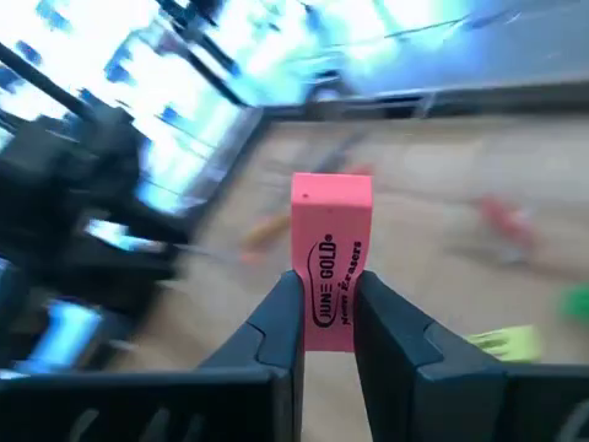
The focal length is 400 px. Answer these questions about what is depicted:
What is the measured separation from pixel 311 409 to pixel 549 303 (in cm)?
19.6

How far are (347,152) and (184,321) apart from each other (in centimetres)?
30.5

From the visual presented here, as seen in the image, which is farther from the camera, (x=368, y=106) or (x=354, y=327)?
(x=368, y=106)

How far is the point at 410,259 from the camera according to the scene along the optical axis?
343 millimetres

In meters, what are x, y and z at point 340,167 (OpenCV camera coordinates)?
(0.056, -0.065, 0.482)

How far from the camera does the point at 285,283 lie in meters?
0.10

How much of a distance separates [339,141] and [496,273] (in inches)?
11.06

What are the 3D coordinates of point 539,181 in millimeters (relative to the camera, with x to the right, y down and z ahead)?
(187, -31, 302)

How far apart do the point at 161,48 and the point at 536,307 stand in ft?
8.03

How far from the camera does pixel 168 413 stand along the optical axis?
0.116 ft

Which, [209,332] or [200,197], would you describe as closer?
[209,332]

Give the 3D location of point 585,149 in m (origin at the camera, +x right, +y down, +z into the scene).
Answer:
(0.215, -0.053, 0.291)

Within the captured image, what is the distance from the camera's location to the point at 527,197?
30.2 cm

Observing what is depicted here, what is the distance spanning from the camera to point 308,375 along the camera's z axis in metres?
0.35

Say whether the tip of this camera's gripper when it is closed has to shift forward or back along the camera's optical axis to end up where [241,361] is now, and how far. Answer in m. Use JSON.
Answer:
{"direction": "back", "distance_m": 0.049}

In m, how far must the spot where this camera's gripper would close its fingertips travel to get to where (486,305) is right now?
0.21

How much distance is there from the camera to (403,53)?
1.732 feet

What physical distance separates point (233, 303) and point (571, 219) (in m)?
0.35

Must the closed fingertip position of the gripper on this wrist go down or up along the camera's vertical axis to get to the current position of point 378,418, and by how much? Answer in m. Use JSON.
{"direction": "down", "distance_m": 0.021}

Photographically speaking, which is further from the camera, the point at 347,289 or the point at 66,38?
the point at 66,38

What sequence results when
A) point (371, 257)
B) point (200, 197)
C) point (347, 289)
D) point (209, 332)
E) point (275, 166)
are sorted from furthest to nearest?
point (200, 197), point (275, 166), point (209, 332), point (371, 257), point (347, 289)

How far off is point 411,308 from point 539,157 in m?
0.29

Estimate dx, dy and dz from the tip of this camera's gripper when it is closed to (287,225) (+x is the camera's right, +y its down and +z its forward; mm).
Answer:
(-18, -13, 379)

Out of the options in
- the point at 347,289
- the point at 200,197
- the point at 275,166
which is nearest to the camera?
the point at 347,289

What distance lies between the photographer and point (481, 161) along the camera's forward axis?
349 mm

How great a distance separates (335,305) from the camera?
3.96 inches

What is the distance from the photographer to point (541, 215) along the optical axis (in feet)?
0.94
